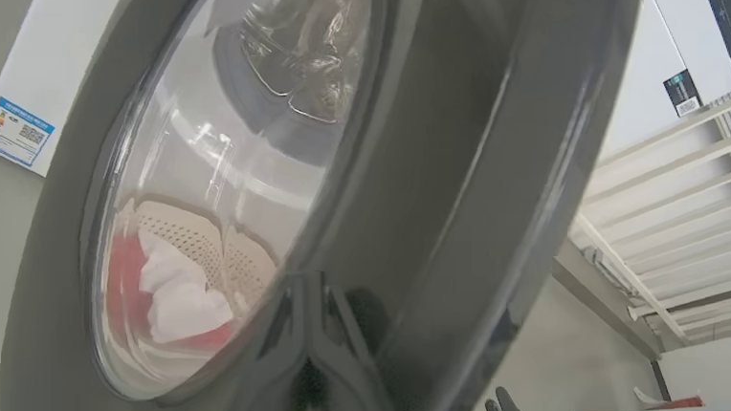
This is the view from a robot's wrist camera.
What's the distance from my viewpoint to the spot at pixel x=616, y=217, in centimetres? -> about 221.1 centimetres
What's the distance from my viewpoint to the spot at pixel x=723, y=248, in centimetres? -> about 228.0 centimetres
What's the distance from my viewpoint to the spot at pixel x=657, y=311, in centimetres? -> about 247.0 centimetres
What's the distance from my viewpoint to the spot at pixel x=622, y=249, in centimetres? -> about 233.1 centimetres
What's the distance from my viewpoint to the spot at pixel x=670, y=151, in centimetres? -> about 196.4 centimetres
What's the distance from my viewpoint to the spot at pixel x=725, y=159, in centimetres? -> about 196.2 centimetres
